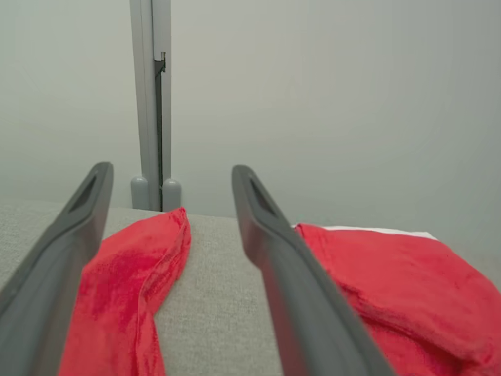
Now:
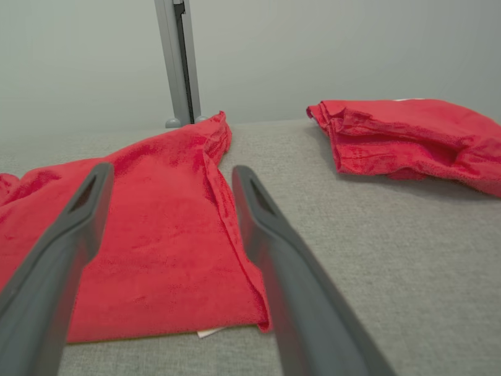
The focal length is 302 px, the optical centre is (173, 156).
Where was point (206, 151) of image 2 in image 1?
[145, 292]
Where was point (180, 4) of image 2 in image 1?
[160, 60]
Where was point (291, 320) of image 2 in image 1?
on the gripper
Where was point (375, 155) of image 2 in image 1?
hidden
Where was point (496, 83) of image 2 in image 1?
[484, 190]
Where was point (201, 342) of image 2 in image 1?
out of view
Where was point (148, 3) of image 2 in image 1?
[125, 54]
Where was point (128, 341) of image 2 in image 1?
out of view
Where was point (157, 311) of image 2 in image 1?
out of view
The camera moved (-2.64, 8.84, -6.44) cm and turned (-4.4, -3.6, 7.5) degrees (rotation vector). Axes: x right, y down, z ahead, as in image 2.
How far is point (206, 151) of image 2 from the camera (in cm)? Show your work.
Match in image 1: (145, 292)
Lens distortion: small
Without the rotation = (145, 292) rotated by (4.4, 3.6, -7.5) degrees = (180, 266)
Parallax in y = 266 − 151 = 115 px
Pixels from centre = 266 − 156 = 110 px
Depth = (focal length × move down − pixels from centre × move ahead) / parallax = (302 × 8.84 − 110 × (-6.44)) / 115 = (2669.68 − (-708.4)) / 115 = 3378.08 / 115 = 29.4 cm
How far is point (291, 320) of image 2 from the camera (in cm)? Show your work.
Match in image 1: it moves with the camera, so can't triangulate
Depth ≈ 6.1 cm
